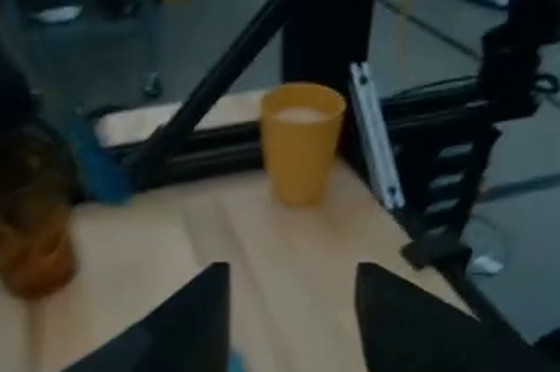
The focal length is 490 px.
true length of the orange cup located at x=303, y=108 (m): 0.120
